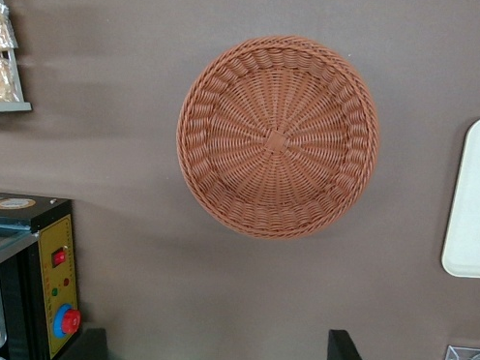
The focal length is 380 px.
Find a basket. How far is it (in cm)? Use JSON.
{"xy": [226, 186], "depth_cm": 61.3}
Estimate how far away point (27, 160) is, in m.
0.642
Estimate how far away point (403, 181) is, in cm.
60.4
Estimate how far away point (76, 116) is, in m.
0.614
